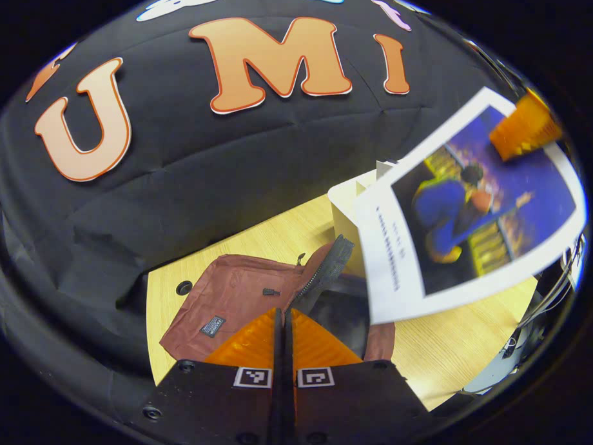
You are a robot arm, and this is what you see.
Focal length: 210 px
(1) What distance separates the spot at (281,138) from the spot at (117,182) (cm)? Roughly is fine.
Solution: approx. 42 centimetres
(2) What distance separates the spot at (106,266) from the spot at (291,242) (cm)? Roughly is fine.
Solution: approx. 59 centimetres
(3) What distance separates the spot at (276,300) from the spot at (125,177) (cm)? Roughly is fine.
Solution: approx. 45 centimetres
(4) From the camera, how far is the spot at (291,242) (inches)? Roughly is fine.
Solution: approx. 23 inches
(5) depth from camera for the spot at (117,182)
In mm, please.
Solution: approx. 332 millimetres
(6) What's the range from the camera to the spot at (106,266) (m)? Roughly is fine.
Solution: approx. 0.41 metres
